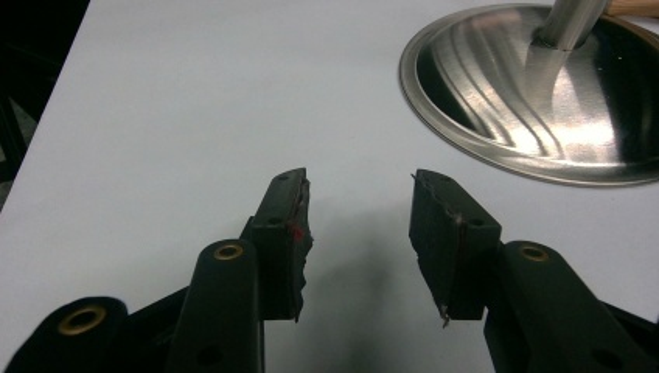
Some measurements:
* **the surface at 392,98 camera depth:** 17.3 cm
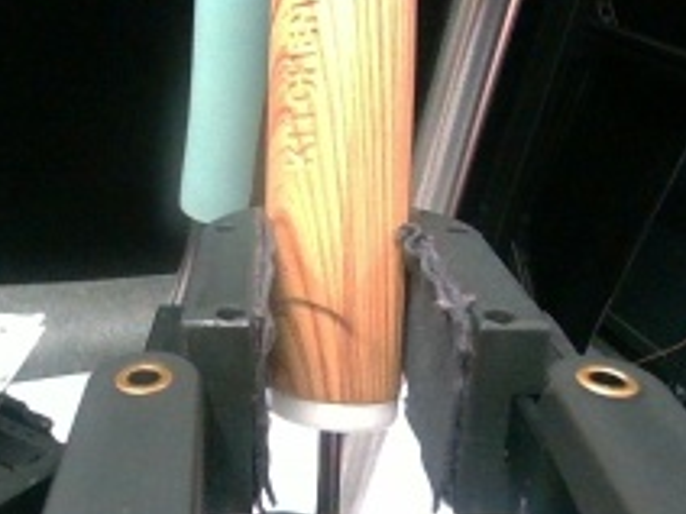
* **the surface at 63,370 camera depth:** 124.4 cm
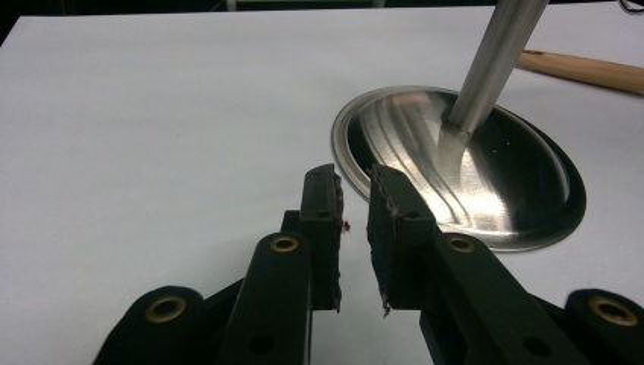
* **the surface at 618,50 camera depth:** 35.7 cm
